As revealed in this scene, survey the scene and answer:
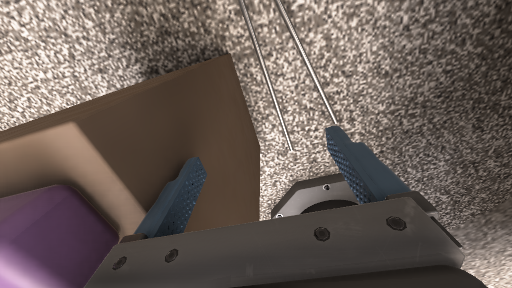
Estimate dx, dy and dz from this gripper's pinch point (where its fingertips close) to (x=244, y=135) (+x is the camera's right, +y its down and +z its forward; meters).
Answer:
(-0.031, -0.027, 0.275)

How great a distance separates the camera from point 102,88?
557mm

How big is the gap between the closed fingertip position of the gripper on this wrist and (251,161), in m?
0.285

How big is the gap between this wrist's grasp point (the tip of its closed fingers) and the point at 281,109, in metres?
0.440

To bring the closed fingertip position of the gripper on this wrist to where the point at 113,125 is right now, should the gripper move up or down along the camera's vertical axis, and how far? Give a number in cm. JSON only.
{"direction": "up", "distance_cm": 1.7}

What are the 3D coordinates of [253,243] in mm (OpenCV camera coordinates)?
(-1, 32, 60)

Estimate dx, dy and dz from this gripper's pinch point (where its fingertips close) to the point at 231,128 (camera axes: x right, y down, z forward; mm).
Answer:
(-48, -35, 181)

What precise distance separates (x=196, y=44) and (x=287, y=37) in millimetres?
236

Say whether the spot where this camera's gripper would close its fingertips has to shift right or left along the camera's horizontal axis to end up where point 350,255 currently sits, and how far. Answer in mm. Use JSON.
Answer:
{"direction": "right", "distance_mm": 20}

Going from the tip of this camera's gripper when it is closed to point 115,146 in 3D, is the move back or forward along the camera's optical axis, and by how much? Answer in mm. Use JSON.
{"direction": "back", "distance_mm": 54}

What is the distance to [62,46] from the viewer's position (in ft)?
1.658

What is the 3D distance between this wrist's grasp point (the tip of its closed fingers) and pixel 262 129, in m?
0.456

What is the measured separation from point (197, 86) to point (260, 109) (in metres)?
0.358

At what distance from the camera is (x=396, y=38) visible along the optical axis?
476 mm

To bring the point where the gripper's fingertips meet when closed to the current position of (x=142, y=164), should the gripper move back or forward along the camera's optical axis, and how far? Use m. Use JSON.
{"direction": "back", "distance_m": 0.039}

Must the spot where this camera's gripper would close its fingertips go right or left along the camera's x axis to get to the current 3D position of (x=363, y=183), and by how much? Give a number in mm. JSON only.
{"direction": "right", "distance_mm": 46}

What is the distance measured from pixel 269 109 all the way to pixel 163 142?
1.507 ft

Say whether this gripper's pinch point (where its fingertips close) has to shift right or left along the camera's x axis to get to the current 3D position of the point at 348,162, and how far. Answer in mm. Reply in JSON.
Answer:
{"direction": "right", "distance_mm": 46}

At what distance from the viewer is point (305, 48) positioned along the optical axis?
1.616 feet

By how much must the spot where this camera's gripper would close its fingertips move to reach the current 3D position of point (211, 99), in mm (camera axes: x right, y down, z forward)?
(-67, -70, 113)
